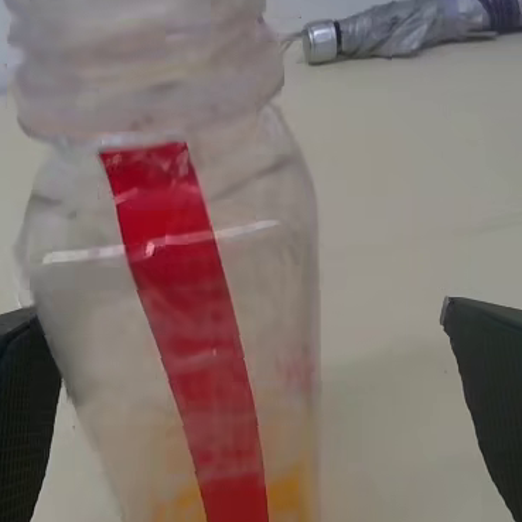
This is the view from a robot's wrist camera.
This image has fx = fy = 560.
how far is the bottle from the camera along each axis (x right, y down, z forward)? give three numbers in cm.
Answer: (-0.6, -0.4, 7.6)
